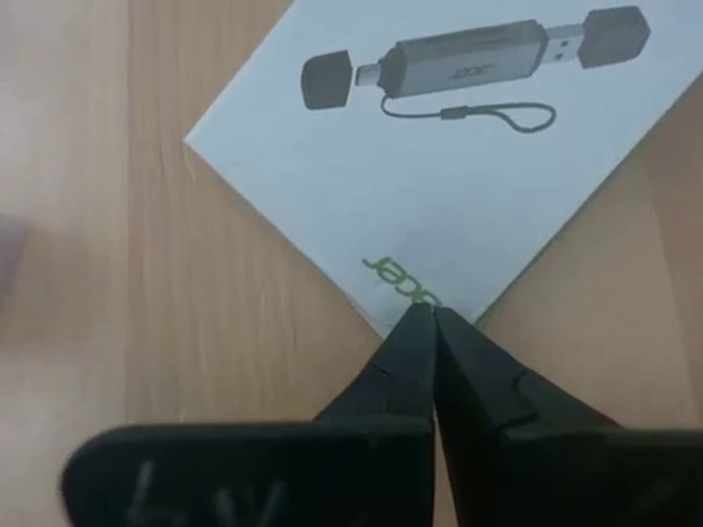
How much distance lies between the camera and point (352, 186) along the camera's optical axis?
106 millimetres

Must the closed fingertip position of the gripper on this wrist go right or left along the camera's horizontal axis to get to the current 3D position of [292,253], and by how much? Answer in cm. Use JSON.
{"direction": "left", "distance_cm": 3.4}

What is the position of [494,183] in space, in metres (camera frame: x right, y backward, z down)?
(0.030, -0.098, -0.017)

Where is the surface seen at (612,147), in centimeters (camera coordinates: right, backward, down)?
(5.3, -9.3, -2.4)

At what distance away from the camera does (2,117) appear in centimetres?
13.8

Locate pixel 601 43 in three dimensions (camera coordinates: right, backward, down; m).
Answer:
(0.051, -0.092, -0.045)

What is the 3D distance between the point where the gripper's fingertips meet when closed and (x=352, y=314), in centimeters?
2.1

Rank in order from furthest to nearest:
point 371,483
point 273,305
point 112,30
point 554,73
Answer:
point 112,30 → point 273,305 → point 554,73 → point 371,483

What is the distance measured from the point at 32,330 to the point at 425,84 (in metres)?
0.113

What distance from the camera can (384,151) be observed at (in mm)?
104

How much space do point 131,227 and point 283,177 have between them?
4.5cm

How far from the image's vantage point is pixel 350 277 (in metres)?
0.107

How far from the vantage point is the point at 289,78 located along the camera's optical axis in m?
0.109

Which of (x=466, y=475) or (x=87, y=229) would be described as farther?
(x=87, y=229)

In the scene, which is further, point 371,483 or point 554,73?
point 554,73

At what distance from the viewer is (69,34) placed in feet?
0.454

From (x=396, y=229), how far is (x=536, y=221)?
0.098ft

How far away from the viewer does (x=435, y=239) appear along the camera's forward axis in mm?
102

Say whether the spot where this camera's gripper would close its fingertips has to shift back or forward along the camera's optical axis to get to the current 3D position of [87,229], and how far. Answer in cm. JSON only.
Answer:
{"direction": "forward", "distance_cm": 2.0}

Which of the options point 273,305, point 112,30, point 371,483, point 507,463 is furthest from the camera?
point 112,30

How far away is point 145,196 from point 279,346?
5.2cm

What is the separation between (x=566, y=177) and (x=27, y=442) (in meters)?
0.139

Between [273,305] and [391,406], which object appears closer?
[391,406]

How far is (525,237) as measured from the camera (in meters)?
0.098

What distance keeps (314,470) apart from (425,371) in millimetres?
43

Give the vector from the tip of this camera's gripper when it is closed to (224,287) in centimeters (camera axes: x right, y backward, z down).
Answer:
(-5.0, -1.0, -1.3)

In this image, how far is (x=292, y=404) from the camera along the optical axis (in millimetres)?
111
